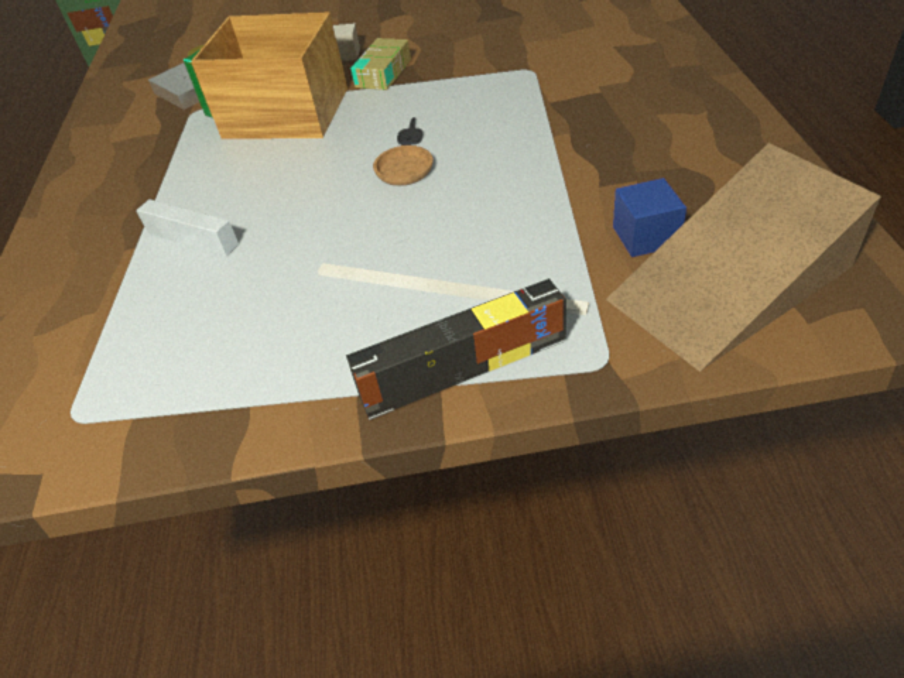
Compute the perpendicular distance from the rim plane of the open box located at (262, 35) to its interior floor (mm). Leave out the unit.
79

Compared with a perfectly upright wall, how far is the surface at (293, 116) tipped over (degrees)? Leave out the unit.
0

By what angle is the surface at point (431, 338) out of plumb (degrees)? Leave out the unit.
90

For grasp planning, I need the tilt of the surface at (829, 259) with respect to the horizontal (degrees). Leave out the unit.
90

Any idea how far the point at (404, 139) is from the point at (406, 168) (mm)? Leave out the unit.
48

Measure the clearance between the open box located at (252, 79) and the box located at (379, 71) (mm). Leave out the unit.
8

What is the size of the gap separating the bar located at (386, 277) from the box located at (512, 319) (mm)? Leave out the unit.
10

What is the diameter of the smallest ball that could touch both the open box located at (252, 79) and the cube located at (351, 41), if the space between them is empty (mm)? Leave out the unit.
65

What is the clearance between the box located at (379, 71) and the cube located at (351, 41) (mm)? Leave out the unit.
27

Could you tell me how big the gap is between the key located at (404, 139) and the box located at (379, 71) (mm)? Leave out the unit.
70

